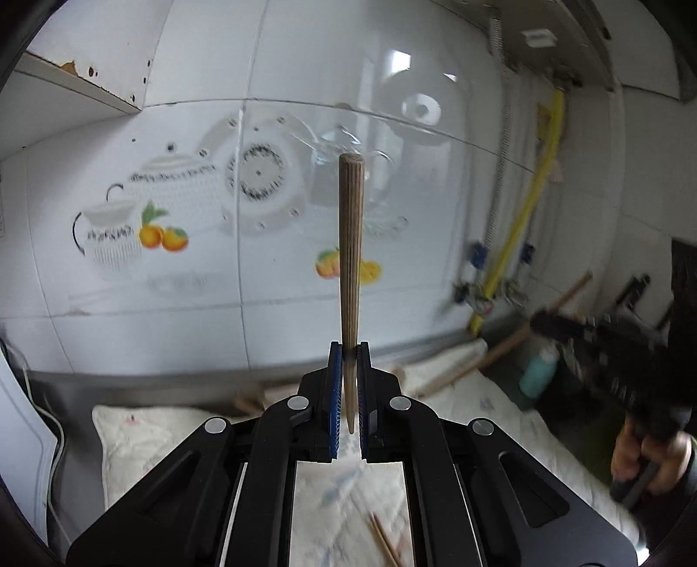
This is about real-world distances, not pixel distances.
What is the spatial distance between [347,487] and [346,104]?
510mm

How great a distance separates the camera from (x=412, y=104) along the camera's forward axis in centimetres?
30.3

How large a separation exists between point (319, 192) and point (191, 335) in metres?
0.25

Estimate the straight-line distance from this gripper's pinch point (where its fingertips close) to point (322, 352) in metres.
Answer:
0.29

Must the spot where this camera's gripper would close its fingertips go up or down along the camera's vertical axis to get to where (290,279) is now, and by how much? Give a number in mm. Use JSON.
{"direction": "up", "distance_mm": 38}

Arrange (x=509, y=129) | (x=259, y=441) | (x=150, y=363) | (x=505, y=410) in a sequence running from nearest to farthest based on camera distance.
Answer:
(x=259, y=441) < (x=150, y=363) < (x=509, y=129) < (x=505, y=410)

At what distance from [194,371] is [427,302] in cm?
39.7

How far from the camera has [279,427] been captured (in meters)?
0.07

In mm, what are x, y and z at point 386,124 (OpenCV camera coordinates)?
(45, -203, 303)

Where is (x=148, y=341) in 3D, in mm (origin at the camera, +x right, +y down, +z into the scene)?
(-279, 82, 286)

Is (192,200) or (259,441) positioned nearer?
(259,441)

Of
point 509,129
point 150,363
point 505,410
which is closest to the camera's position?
point 150,363

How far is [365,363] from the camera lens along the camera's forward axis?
0.332 feet

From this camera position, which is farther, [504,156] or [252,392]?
[504,156]

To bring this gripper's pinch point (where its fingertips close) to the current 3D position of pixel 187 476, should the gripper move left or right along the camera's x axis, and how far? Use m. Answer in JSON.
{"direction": "left", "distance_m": 0.044}

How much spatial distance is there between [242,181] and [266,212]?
4.7 centimetres

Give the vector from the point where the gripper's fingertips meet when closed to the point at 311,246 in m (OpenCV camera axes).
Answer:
(-0.050, -0.080, 0.202)

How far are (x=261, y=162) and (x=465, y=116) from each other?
0.32 meters

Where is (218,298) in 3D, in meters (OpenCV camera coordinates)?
(-0.168, 0.021, 0.309)

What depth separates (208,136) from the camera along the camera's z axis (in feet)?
0.75

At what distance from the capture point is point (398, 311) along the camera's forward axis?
438 millimetres

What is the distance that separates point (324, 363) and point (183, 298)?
0.23 meters

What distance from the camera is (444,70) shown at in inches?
11.55

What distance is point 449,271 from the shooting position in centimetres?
45.1

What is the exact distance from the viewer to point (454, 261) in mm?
446

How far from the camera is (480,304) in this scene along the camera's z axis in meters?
0.43

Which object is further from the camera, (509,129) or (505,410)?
(505,410)
